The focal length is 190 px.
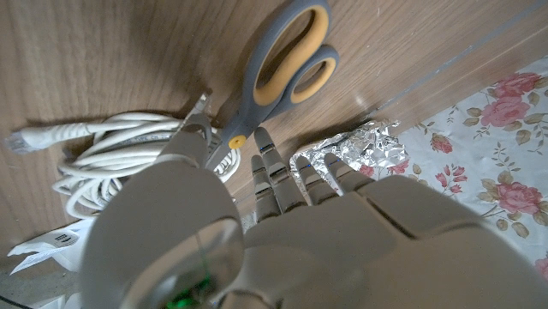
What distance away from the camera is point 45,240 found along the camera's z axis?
305mm

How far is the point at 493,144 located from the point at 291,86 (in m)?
0.507

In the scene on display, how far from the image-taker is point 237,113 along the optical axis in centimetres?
15.4

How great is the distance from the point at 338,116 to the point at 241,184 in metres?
0.251

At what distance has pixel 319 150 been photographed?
1.073ft

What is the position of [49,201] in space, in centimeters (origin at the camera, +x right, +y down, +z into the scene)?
(-25.6, 4.5, 22.1)

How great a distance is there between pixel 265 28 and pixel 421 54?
192 millimetres

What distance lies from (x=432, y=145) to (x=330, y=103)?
39.6 centimetres

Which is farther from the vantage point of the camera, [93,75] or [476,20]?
[476,20]

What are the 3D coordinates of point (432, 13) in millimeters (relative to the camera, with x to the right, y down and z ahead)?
(137, -112, 159)

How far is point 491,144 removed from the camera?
1.293ft

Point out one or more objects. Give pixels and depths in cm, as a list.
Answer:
- scissors [278,72]: 13.9 cm

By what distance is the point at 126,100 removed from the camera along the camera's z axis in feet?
0.440

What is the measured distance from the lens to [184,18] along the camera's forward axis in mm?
101

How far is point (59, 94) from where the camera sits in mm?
115

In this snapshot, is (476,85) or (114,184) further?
(476,85)

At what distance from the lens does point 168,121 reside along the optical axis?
5.90 inches

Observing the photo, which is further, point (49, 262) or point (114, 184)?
point (49, 262)
